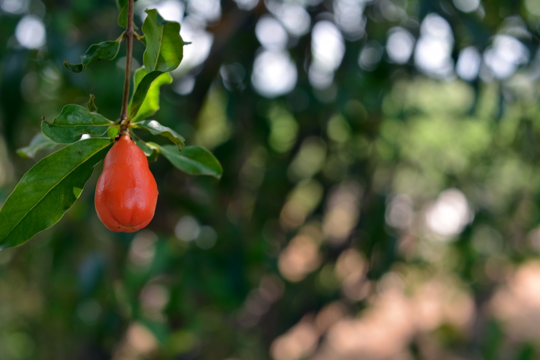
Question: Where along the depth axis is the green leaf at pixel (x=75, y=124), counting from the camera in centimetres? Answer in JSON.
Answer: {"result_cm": 23.5}

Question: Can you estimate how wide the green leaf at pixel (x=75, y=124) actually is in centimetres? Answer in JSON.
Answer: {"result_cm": 1.2}

